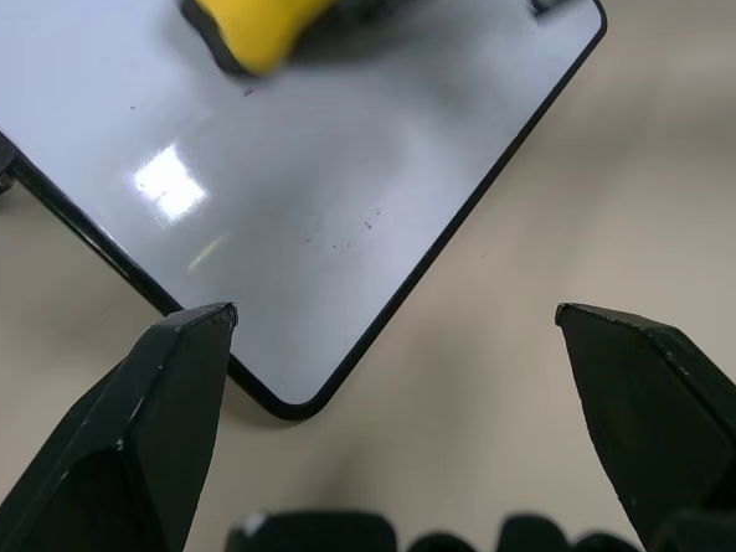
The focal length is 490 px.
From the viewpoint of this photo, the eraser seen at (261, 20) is 13.1 centimetres away.
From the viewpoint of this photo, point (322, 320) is 15.9 centimetres away.
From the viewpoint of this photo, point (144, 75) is 14.1 centimetres away.
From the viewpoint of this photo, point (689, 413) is 6.6 centimetres away.
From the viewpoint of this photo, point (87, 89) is 13.3 centimetres away.
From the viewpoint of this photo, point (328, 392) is 15.5 centimetres away.
